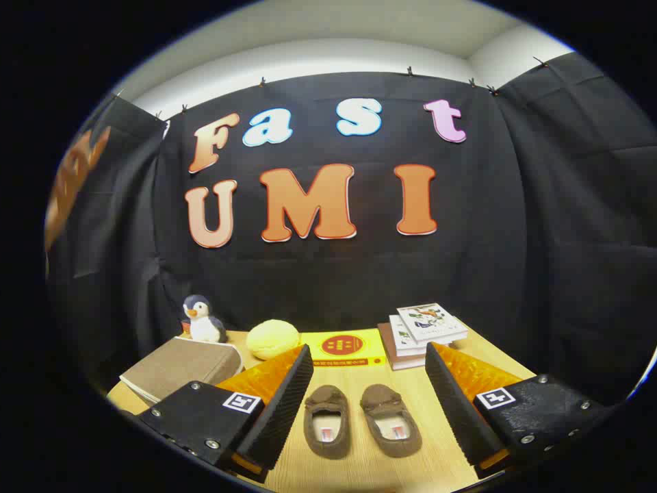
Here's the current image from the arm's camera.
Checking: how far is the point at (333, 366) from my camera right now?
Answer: 52.9 cm.
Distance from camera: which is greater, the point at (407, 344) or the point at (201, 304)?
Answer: The point at (201, 304).
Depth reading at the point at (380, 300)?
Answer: 81.4 cm.
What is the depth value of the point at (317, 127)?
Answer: 79.2 cm.
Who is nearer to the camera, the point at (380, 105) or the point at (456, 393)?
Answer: The point at (456, 393).
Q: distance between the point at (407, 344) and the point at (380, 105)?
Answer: 101.4 cm.
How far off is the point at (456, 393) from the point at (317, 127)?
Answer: 96.6 cm.
